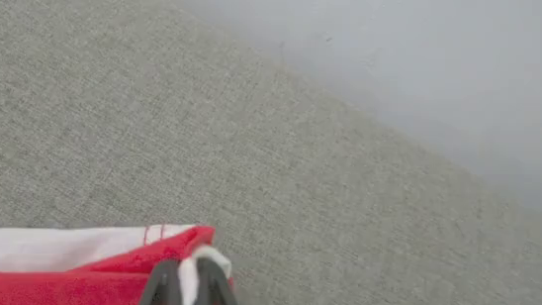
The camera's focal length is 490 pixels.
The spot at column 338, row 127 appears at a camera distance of 0.253 meters.
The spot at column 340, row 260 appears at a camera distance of 0.209 meters.
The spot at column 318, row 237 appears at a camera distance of 0.212 meters.
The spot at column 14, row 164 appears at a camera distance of 0.175 meters.
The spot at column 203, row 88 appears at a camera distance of 0.234 meters.
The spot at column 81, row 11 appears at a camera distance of 0.232 meters.
